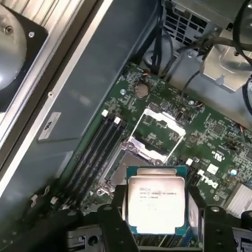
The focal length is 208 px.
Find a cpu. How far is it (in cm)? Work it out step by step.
Location: (156, 201)
Endpoints: (156, 233), (156, 166)
Size in the image = 233 − 166 = 67 px
Physical size ≈ 5.0 cm
Depth = focal length × physical size / size in the image = 208 × 5.0 / 67 = 15.5 cm
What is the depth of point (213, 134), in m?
0.298
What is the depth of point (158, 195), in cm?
15.3
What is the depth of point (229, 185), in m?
0.297
